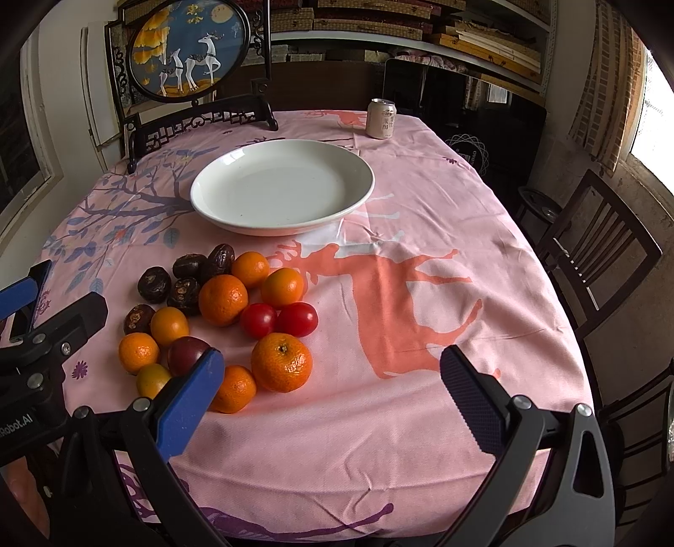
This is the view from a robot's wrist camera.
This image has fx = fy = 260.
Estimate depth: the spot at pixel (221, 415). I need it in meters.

0.160 metres

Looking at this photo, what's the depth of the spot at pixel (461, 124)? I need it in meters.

2.039 metres

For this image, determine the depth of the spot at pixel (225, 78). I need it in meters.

0.461 metres

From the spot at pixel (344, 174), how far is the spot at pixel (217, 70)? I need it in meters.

0.460 metres

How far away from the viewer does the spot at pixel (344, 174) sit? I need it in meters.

0.378 metres

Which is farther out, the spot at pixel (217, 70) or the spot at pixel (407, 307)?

the spot at pixel (217, 70)

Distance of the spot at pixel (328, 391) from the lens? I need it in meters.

0.185 metres

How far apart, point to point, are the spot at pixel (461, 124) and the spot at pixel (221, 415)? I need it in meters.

2.815 metres

